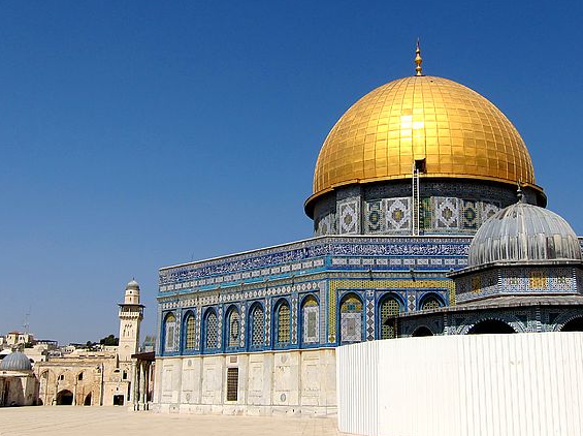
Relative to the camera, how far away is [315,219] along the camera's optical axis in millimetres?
35156

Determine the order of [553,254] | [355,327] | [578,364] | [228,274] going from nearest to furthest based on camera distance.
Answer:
[578,364] < [553,254] < [355,327] < [228,274]

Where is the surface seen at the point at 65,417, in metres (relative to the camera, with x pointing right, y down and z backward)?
(-8.64, 7.66, -29.11)

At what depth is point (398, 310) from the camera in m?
27.2

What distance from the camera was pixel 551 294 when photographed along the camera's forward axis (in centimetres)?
1864

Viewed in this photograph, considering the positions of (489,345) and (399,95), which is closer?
(489,345)

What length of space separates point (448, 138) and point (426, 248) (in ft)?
19.1

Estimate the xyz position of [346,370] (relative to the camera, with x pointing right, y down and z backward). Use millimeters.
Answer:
(1370, 3806, -18614)

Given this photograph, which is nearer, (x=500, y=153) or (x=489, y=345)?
(x=489, y=345)

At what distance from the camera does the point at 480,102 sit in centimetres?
3326

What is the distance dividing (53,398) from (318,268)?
32695mm

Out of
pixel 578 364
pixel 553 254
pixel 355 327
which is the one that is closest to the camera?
pixel 578 364

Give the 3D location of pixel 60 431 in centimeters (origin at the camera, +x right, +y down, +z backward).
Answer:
(-605, 560, -1995)

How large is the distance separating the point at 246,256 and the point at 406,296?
7.62 meters

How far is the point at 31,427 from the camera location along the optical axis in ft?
72.4

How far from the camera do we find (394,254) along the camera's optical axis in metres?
27.6

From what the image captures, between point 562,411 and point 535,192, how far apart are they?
1958 centimetres

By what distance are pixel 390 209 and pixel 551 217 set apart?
1125 centimetres

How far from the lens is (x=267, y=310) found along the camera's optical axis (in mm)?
29945

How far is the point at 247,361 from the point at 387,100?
12.8m

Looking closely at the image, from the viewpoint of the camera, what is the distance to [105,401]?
54184 mm

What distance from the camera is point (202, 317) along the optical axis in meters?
33.1

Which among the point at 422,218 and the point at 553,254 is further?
the point at 422,218
